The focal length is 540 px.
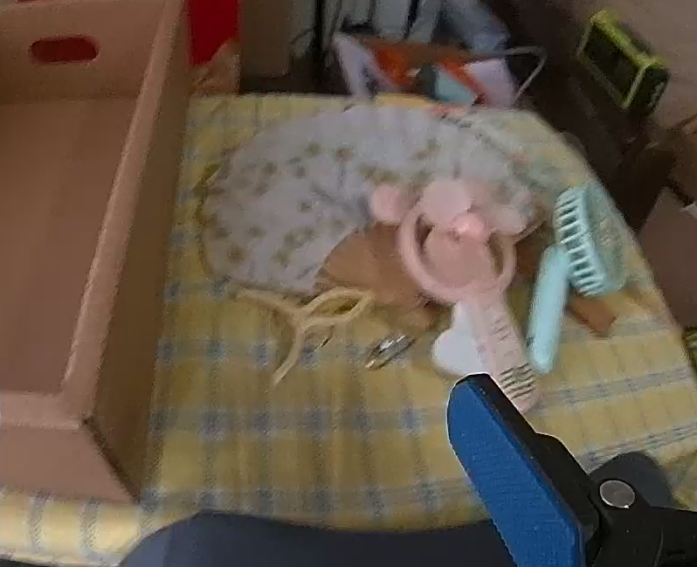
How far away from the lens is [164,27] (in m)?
0.34

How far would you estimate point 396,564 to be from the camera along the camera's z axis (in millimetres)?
221

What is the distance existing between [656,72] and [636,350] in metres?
0.45

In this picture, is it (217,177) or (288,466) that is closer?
(288,466)

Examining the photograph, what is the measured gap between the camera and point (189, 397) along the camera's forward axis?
29.2 cm

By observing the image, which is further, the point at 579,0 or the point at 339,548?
the point at 579,0

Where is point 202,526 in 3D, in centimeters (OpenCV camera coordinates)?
(-5.9, 11.0, 21.8)

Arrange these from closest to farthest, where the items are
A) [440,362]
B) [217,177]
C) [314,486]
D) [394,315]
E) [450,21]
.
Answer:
[314,486] → [440,362] → [394,315] → [217,177] → [450,21]

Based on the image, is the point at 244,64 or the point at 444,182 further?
the point at 244,64

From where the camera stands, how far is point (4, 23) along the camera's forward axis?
1.219ft

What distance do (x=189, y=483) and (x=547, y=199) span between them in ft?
1.22

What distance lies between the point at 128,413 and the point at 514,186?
335 mm

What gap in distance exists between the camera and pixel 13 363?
0.912 feet

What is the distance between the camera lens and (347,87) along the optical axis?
77.1 centimetres

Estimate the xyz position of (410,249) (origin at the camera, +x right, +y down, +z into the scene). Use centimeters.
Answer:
(4.1, -2.1, 34.7)

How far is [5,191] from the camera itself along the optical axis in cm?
36.2

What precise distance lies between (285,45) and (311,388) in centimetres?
68.2

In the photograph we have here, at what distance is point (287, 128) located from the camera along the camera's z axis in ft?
1.40

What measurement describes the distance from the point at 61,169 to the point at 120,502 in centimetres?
28.3

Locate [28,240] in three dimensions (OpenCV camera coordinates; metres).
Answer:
(-0.229, -0.027, 0.338)

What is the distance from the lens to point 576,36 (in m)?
0.84

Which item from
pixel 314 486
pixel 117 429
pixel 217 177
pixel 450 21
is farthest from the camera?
pixel 450 21

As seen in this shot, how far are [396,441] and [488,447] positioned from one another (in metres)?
0.21
